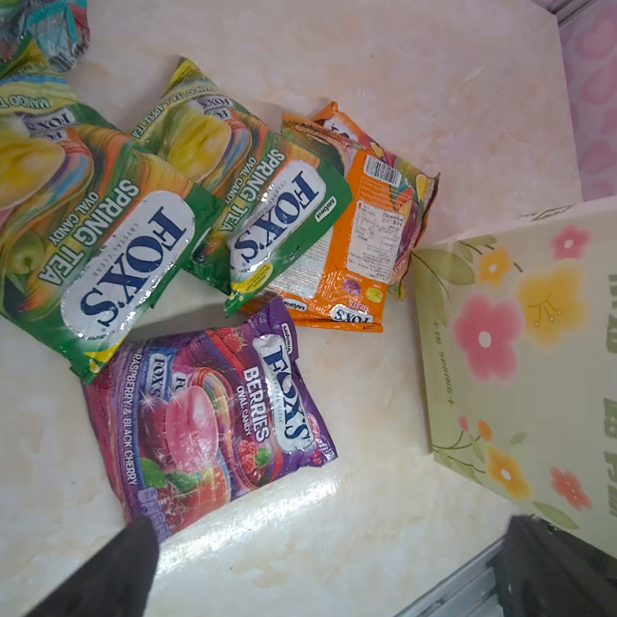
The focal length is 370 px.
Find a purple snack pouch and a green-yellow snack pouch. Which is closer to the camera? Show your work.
Purple snack pouch: pixel (206, 417), depth ≈ 24.5 cm
Green-yellow snack pouch: pixel (34, 206), depth ≈ 20.4 cm
Comparison: 20.4 < 24.5
Closer to the camera: green-yellow snack pouch
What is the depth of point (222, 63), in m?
0.308
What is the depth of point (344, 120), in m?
0.341
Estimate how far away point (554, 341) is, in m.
0.252
